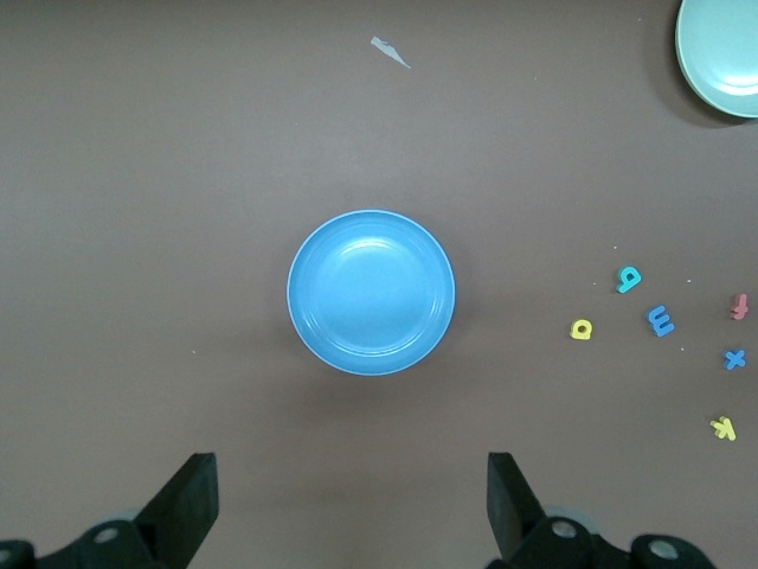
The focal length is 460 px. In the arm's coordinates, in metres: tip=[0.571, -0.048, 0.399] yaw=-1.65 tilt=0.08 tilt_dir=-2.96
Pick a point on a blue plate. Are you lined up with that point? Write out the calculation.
Blue plate: pixel (371, 292)
Going straight down, the gripper lands at: (367, 287)
Gap right in the image ~ 0.005 m
Gap up in the image ~ -0.007 m
Image right, in the arm's axes = (cos(yaw), sin(yaw)) = (cos(-1.65), sin(-1.65)) = (-0.079, -0.997)
Image up, in the arm's axes = (-sin(yaw), cos(yaw)) = (0.997, -0.079)
Move = gap right * image right + gap up * image up = 0.005 * (-0.079, -0.997) + (-0.007) * (0.997, -0.079) = (-0.007, -0.004) m
Target = tip + move = (0.571, -0.048) + (-0.007, -0.004) = (0.564, -0.052) m
Distance to move = sqrt((-0.007)**2 + (-0.004)**2) = 0.008 m
Lined up (within 0.02 m)? 0.008 < 0.02, so yes
